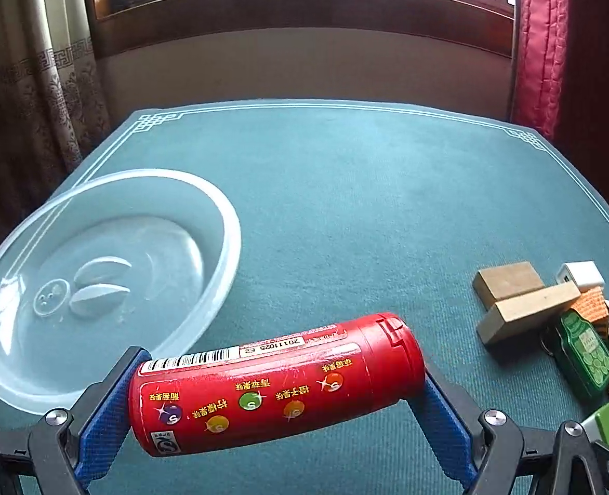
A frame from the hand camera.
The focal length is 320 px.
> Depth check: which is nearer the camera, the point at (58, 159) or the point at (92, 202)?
The point at (92, 202).
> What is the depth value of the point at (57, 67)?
49 cm.
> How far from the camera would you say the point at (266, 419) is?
8 cm.
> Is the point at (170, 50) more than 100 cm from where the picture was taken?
Nope.
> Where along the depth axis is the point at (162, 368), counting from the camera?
8 cm.
